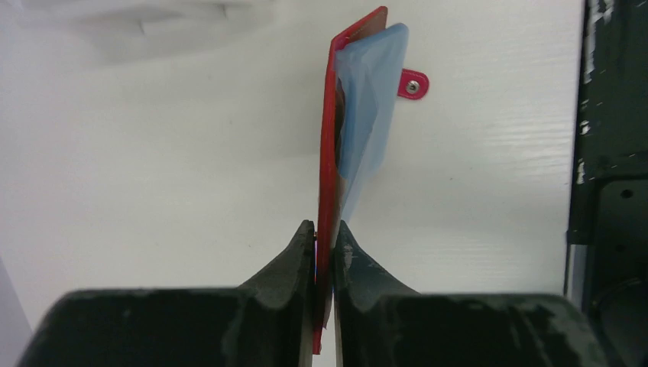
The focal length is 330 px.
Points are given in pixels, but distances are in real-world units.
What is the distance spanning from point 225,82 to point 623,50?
11.23 inches

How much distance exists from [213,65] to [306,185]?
0.432 feet

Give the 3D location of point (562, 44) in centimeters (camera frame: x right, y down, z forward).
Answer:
(15.0, -9.0, 21.0)

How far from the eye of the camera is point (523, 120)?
0.753ft

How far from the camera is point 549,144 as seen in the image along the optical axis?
0.229 m

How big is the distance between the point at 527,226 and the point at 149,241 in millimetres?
379

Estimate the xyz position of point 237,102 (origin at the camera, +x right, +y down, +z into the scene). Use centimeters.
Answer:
(-8.1, -7.2, 29.0)

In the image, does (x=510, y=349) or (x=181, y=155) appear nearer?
(x=510, y=349)

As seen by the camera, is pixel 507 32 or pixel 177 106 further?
pixel 177 106

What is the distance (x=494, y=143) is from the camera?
0.785ft

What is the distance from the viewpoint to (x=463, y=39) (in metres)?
0.226

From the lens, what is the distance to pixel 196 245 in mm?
355

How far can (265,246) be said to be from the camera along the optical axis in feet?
1.075

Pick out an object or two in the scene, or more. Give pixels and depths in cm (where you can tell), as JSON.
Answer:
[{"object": "white table", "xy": [153, 167], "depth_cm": 34.0}, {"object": "small red folding card holder", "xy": [366, 108]}]

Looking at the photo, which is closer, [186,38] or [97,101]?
[186,38]

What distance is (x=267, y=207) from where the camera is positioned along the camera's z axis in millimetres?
313

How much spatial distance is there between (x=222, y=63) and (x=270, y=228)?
155mm

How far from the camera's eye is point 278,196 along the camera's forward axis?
0.306 meters
